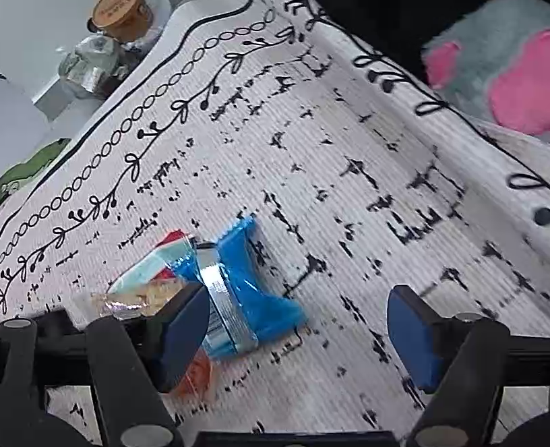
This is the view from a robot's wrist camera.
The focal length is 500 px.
(1) Taking the surface at [523, 248] as the closer one, how much farther is the blue packet at [242, 288] (inches)?
Solution: 1.3 inches
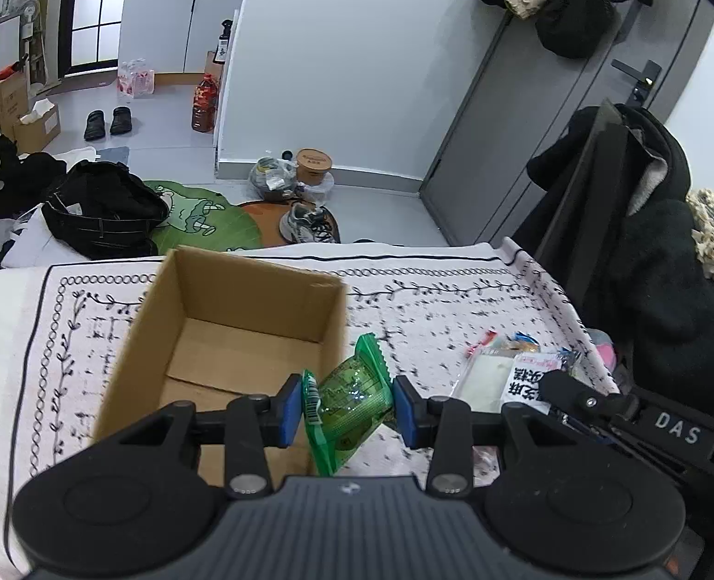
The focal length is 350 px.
(2) Taking the surface at [458, 73] as the closer one, how much farther is the grey floor at [167, 117] (inches)?
Solution: 11.9 inches
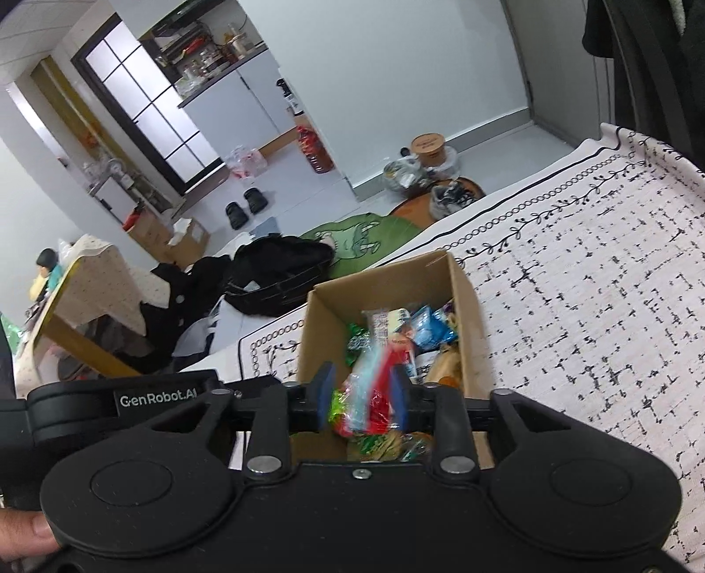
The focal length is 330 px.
(3) Taking the surface at [299, 90] as the closer one, how much farther is the surface at [220, 212] (inches)?
Solution: 40.5 inches
